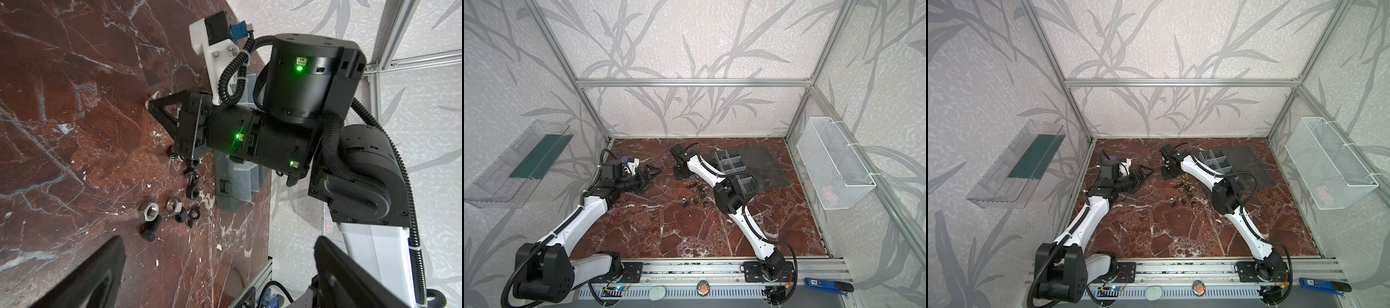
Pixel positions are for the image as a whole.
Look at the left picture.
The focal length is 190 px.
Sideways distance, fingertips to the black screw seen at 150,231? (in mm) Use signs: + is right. -95
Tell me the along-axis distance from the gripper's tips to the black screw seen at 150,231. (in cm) 11.8
